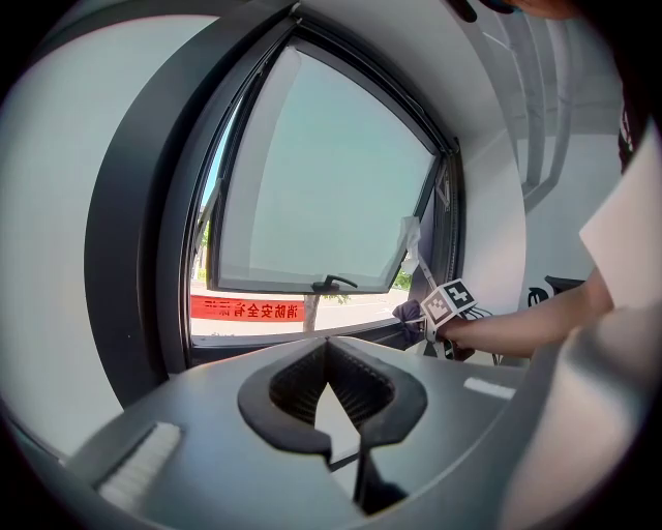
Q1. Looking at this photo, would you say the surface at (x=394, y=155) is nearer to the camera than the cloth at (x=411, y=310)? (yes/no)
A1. no

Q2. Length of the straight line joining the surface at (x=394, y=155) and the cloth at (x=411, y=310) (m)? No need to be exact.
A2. 0.59 metres

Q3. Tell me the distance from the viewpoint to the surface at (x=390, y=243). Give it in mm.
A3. 716 millimetres

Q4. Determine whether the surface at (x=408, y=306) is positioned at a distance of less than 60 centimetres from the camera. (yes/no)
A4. yes

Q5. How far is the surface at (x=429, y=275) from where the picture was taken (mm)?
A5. 648 millimetres

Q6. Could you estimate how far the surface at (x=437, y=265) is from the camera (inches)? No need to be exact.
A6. 25 inches

